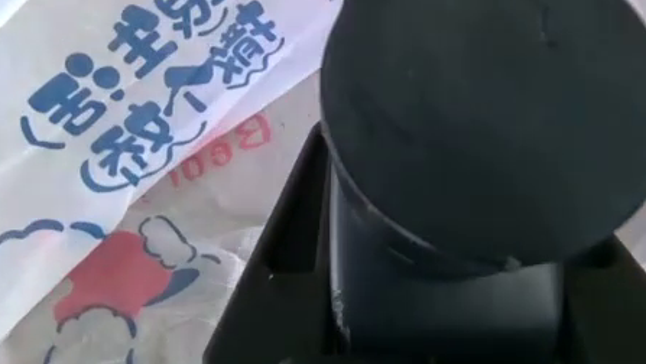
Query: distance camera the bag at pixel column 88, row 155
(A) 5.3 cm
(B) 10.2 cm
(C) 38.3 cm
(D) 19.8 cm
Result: D
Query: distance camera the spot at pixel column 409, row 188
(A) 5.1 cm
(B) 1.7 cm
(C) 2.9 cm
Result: A
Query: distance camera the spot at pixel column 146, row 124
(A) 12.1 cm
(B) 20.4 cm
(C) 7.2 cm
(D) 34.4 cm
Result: B
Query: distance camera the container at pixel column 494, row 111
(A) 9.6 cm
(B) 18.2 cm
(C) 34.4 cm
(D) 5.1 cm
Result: D
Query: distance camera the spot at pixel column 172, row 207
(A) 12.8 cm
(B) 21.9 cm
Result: B
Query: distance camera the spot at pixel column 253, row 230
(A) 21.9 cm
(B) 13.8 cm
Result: A
